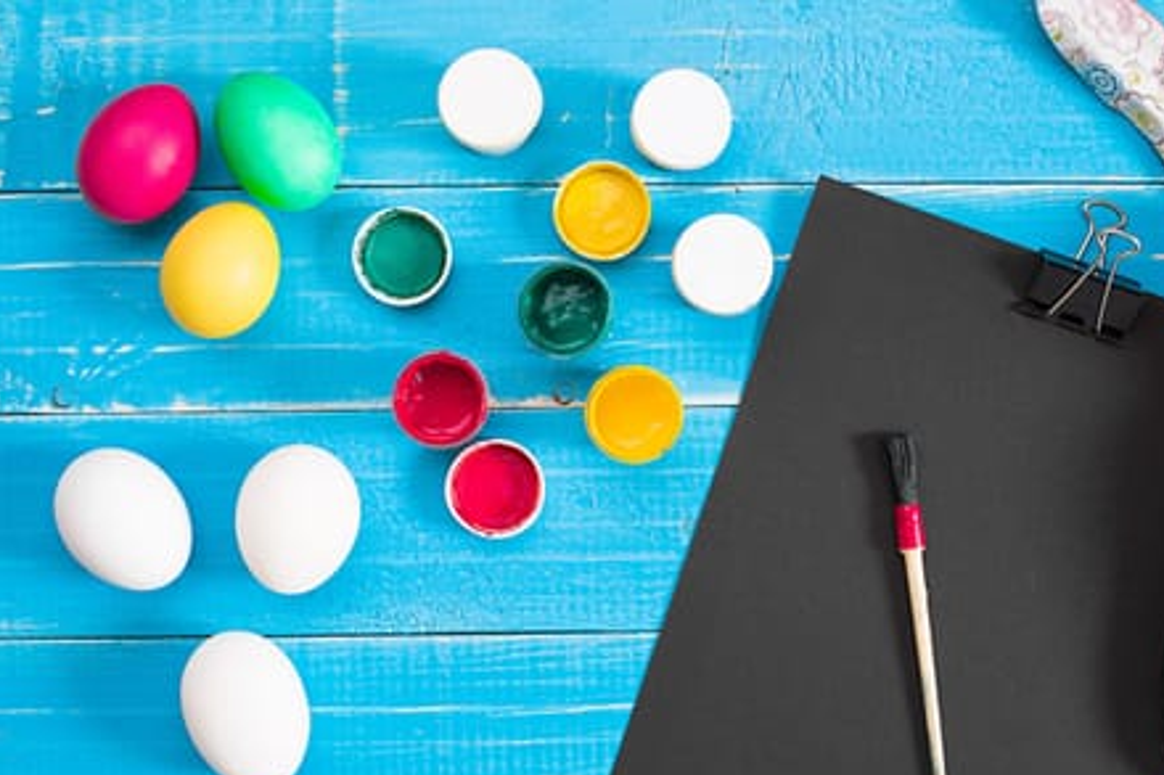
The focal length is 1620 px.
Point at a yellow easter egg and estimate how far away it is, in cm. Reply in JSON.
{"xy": [220, 271], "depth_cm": 54.7}
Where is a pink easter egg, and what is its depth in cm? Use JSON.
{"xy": [138, 154], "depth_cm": 55.4}
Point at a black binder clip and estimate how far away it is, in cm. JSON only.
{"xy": [1091, 279], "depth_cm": 58.4}
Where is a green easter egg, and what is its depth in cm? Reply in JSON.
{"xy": [279, 141], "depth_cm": 55.2}
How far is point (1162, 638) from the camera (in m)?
0.580
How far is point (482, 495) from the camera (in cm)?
57.2
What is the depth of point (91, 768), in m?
0.575
